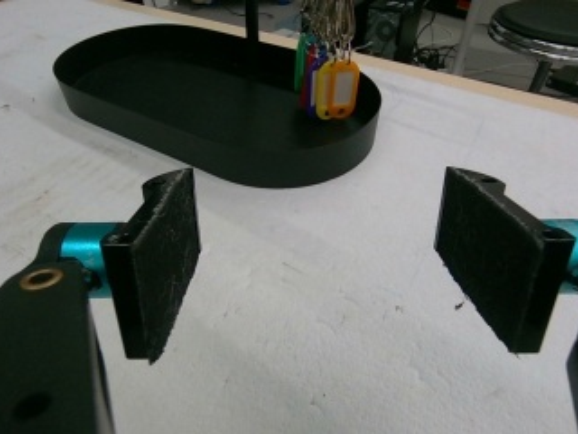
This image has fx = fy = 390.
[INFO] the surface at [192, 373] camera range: 0.171 m
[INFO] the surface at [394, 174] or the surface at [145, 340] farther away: The surface at [394, 174]
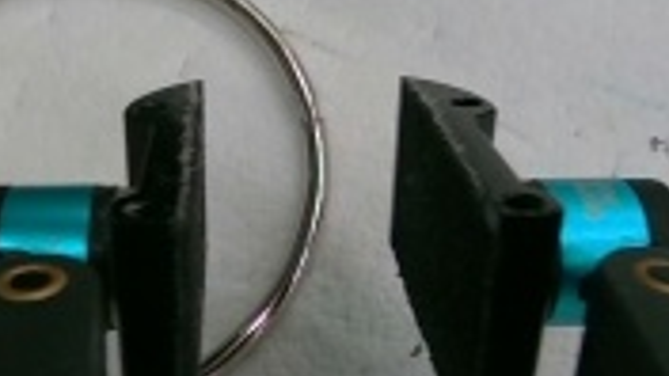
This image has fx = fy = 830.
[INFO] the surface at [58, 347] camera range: 0.064 m
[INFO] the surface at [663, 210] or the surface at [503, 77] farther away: The surface at [503, 77]
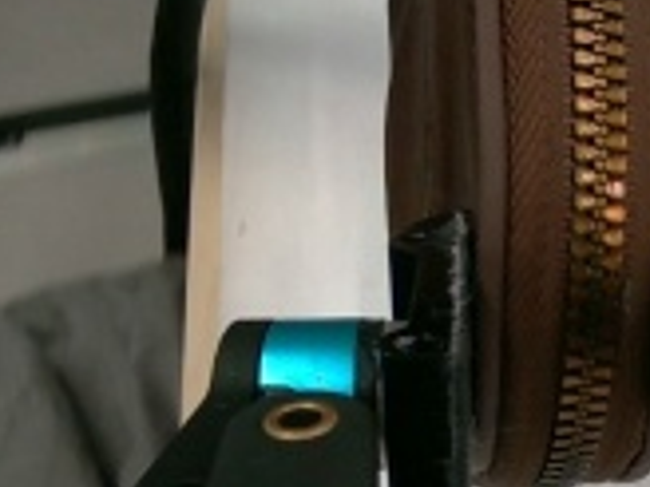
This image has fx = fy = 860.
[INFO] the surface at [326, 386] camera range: 0.087 m
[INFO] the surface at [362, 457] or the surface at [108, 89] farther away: The surface at [108, 89]
